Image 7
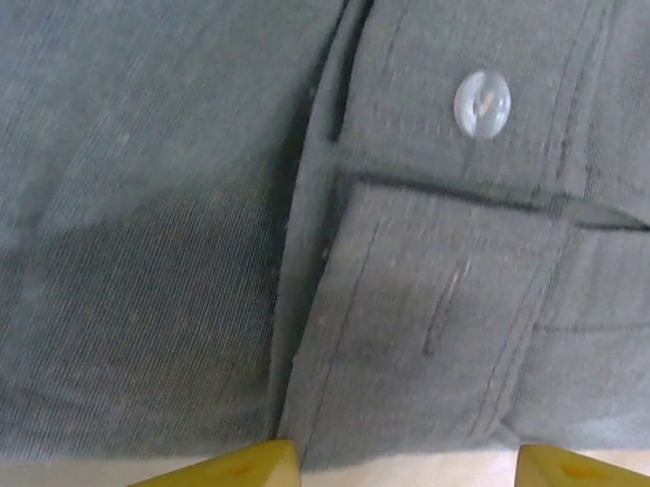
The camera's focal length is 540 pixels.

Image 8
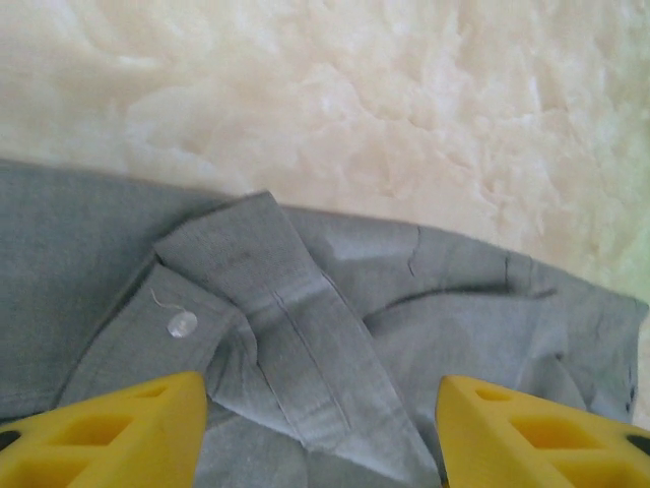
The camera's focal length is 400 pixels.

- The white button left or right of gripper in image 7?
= right
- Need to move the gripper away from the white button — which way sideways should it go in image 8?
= right
